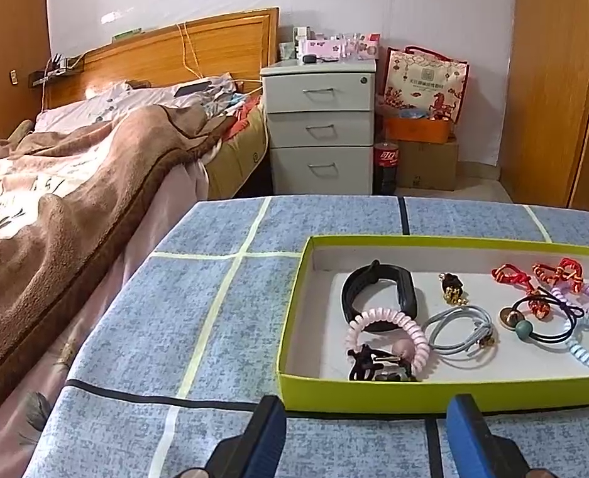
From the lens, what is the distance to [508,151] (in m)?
1.527

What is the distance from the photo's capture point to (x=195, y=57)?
1.654 m

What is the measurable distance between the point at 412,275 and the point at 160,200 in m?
0.572

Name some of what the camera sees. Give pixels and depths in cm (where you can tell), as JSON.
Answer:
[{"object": "yellow-green box lid", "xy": [470, 394]}, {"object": "pink coil tie", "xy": [388, 336]}, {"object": "brown blanket", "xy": [24, 262]}, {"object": "grey tie", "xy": [458, 336]}, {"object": "drawer cabinet", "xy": [320, 122], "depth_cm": 134.4}, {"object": "black band", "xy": [380, 289]}]

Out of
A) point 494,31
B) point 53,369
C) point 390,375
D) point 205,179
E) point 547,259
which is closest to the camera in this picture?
point 390,375

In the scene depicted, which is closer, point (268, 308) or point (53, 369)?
point (268, 308)

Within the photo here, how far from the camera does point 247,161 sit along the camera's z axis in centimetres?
128.1

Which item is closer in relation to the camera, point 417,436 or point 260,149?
point 417,436

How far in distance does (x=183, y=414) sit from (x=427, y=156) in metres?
1.566

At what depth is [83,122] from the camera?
1543 mm

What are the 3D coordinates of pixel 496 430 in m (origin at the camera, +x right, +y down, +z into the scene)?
(0.113, 0.107, 0.177)

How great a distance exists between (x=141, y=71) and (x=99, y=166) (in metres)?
1.061

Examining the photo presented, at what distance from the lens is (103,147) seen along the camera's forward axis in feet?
3.380

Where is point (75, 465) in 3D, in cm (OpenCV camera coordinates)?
(-14.5, 12.9, 18.2)

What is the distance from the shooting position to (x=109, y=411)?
219mm

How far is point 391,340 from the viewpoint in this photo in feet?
0.823

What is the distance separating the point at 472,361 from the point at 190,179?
781 millimetres

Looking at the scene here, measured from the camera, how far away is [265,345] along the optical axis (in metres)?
0.263
